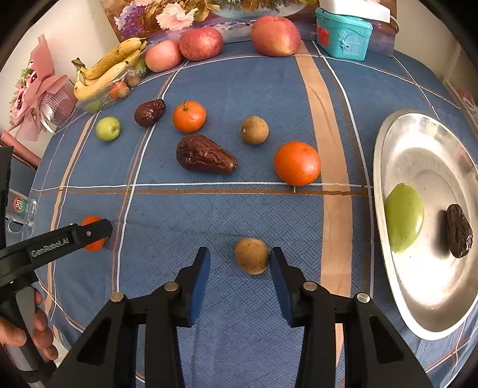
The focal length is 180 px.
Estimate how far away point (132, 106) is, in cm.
23.9
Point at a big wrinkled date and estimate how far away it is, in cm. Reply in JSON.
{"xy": [205, 155], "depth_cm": 14.4}
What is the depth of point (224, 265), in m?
0.138
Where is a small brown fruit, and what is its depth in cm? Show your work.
Location: (251, 256)
Opposite edges: (248, 274), (252, 237)
Span in pixels = sqrt((252 - 248)^2 + (274 - 237)^2) = 37 px
True span ≈ 2.6 cm
Depth = focal length * true span / span in pixels = 180 * 2.6 / 37 = 12.6 cm
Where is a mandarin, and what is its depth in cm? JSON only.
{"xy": [189, 116], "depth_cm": 16.6}
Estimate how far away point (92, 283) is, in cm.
15.8
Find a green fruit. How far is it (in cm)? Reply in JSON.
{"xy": [108, 128], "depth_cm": 20.1}
